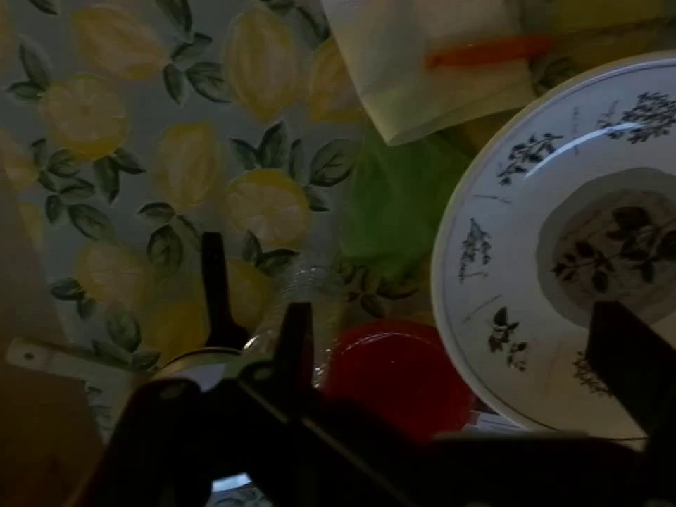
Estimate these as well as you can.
(1) Which of these two is further from the camera: the point at (271, 272), the bowl seen at (622, 149)?
Solution: the point at (271, 272)
(2) Tell me how far it is between the bowl seen at (622, 149) and the point at (442, 58). Roughly is fine.
Solution: approximately 165 mm
(3) Between the point at (123, 72) and the point at (401, 210), how far is it? Roughly is fine.
Solution: approximately 268 mm
